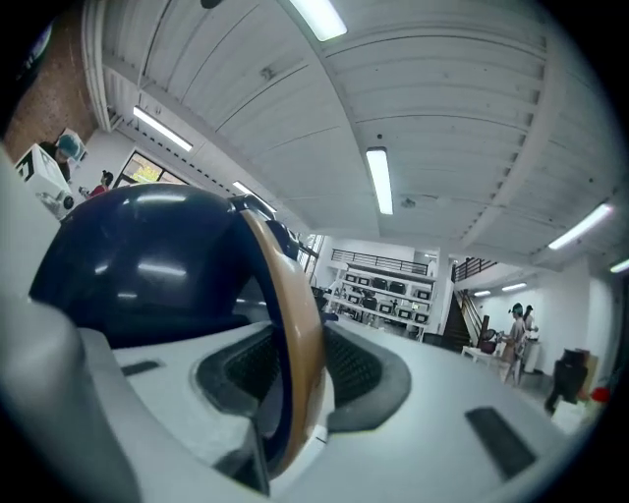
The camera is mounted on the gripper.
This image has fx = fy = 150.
The distance between the lens and pixel 302,176 is 2.38 m.
Pixel 359,140 lies at a distance from pixel 315,207 of about 1.92 m.
The camera is separated from pixel 428,302 by 2.16 m.
The camera is separated from pixel 359,140 by 1.41 m.
Compared with pixel 383,168, pixel 315,207 is farther from the lens by 1.92 m.
In the depth comparison of pixel 392,241 and pixel 371,127, the closer one is pixel 371,127.
